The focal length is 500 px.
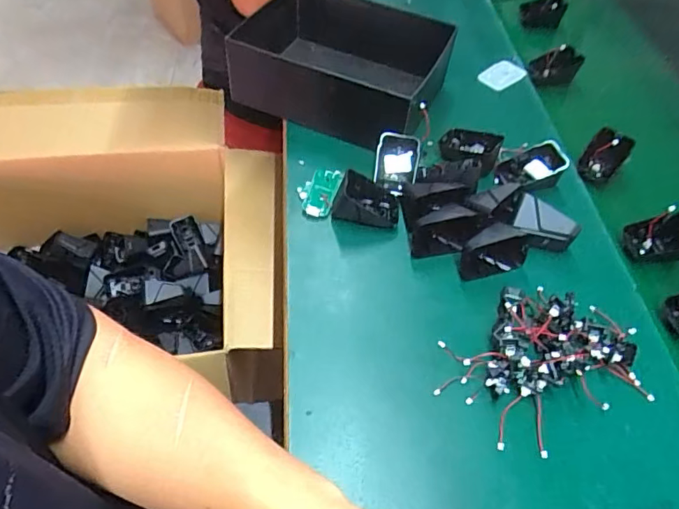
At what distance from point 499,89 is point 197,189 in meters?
0.485

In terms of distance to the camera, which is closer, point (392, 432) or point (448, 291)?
point (392, 432)

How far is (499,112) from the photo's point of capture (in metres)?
0.716

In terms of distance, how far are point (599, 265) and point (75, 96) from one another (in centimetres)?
81.1

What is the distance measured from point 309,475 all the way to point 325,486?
0.042 feet

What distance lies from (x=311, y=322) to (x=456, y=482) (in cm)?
17.7

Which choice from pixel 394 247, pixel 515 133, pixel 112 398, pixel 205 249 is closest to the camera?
pixel 112 398

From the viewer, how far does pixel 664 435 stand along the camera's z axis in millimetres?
407

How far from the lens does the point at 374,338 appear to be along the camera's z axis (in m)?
0.454

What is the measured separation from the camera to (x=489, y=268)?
0.498 metres

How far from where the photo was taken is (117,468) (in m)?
0.329

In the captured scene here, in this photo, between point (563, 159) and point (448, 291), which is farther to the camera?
point (563, 159)

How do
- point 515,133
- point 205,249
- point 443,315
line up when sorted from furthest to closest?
point 205,249, point 515,133, point 443,315

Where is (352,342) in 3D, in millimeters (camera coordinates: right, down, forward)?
(12, 79, 448)

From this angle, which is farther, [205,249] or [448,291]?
[205,249]

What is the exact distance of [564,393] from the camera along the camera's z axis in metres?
0.421

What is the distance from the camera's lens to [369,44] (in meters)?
0.672

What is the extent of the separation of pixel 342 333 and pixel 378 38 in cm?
41.5

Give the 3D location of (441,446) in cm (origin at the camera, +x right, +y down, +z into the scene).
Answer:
(8.1, 15.2, 39.6)

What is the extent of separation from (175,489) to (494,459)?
9.30 inches

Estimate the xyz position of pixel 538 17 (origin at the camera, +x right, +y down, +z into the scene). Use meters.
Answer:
(0.308, -0.368, 0.776)

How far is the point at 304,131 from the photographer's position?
2.018 ft

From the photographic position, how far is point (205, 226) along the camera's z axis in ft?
2.867
